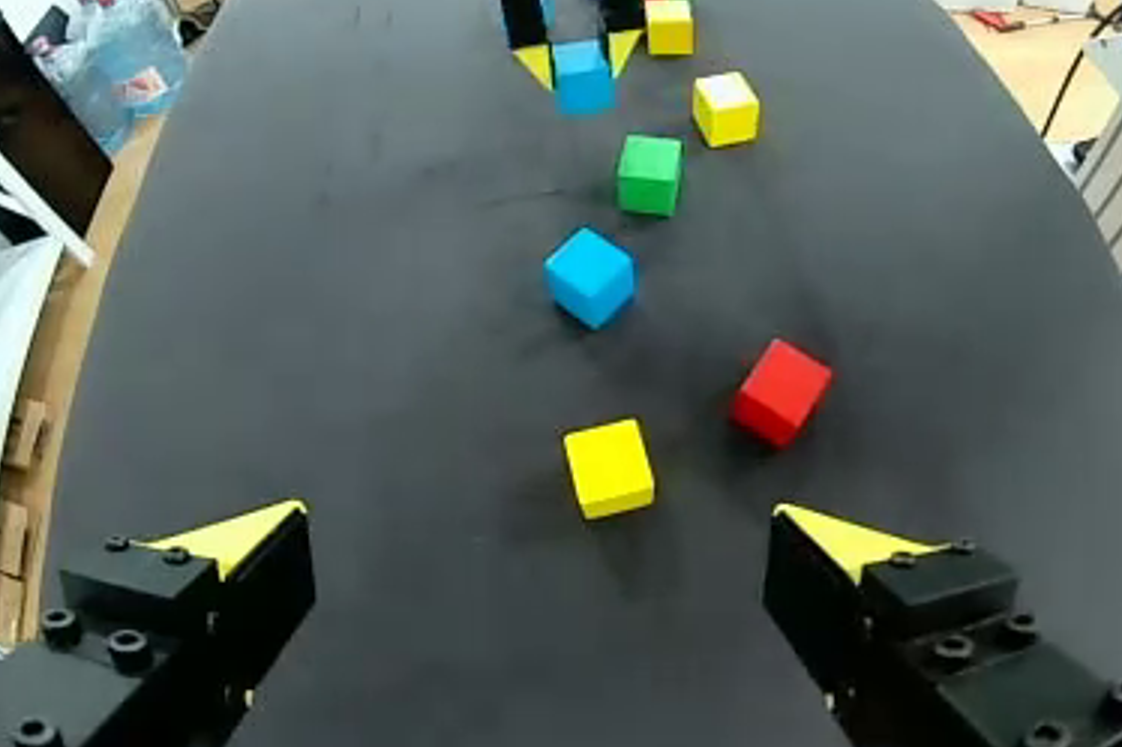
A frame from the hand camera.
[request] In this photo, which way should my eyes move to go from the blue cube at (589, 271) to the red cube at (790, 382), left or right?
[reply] right
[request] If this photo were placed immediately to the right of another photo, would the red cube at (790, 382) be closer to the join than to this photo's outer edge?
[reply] no
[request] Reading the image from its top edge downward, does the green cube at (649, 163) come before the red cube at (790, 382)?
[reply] yes
